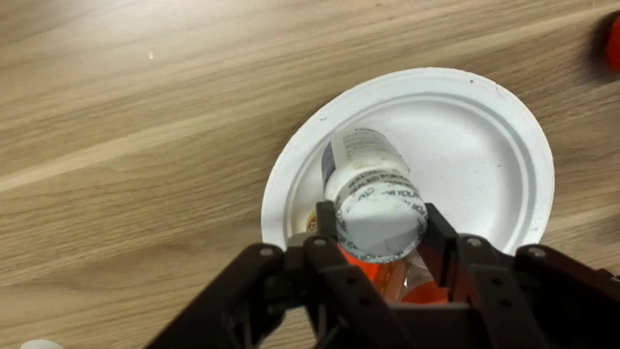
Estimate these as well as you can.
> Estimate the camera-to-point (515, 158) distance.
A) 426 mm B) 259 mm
B
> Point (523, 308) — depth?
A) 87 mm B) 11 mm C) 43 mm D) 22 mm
A
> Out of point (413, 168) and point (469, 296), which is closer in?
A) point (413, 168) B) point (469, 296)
B
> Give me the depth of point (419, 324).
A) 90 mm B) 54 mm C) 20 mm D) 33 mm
A
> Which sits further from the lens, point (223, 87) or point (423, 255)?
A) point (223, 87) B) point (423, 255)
A
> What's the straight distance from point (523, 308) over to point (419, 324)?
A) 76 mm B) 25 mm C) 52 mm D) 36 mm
B
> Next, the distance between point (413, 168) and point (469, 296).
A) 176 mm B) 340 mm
A
